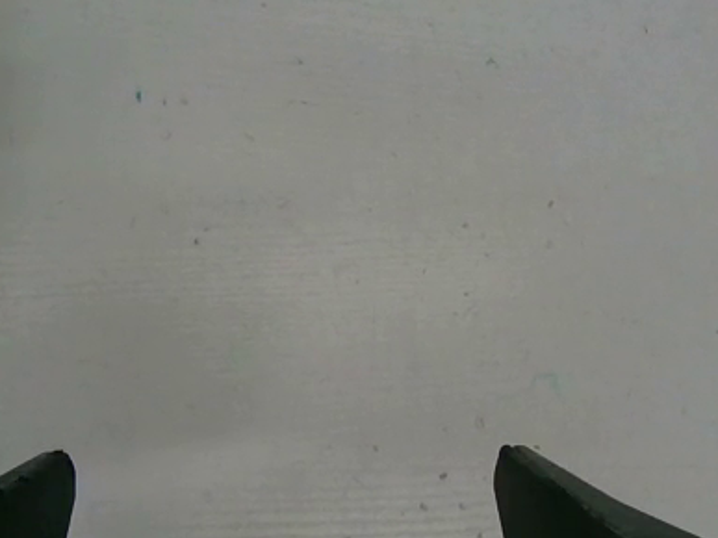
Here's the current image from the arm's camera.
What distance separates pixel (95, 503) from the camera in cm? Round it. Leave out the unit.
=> 27
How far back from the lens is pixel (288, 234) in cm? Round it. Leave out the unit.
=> 31
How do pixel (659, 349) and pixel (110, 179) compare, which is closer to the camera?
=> pixel (110, 179)
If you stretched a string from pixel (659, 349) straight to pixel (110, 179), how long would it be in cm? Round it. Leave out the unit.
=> 26
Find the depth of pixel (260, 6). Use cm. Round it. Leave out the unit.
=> 32
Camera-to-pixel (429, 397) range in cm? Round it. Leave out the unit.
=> 31
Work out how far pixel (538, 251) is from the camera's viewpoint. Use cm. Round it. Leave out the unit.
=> 34
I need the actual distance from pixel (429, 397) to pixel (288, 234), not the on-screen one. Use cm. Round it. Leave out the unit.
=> 9
